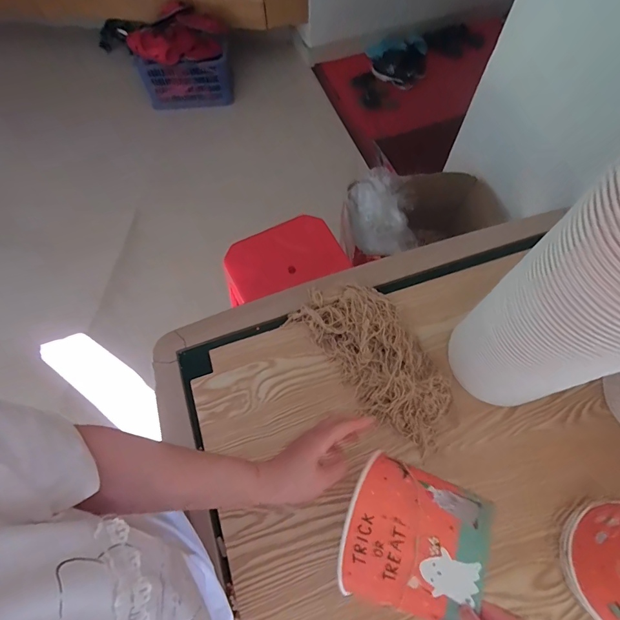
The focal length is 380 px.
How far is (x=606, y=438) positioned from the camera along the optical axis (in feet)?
1.973

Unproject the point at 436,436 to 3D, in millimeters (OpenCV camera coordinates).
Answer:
(202, 203, 601)

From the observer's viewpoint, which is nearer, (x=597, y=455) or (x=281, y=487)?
(x=281, y=487)

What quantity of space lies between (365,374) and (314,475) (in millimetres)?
244

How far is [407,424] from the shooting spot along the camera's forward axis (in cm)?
58.4

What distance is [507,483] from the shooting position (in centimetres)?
57.5

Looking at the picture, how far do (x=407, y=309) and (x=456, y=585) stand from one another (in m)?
0.427

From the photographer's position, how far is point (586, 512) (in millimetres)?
544

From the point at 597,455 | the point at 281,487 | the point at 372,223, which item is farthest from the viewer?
the point at 372,223

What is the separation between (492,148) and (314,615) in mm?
1202

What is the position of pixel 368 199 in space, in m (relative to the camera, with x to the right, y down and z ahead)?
(0.157, -0.296, 1.011)

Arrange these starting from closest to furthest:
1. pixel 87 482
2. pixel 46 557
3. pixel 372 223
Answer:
pixel 46 557
pixel 87 482
pixel 372 223

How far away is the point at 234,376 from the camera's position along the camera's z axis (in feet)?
2.123

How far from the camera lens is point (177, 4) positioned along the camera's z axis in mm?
1564

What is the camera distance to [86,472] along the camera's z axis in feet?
1.016

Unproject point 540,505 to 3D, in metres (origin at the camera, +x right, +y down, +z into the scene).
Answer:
(0.343, 0.291, 0.561)

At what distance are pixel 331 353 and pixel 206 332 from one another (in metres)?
0.231

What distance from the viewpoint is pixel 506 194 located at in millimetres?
1194

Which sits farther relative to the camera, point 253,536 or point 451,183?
point 451,183

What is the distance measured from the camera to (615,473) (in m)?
0.581

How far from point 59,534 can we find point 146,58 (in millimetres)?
2053

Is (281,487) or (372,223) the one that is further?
(372,223)

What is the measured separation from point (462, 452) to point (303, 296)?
0.375 meters
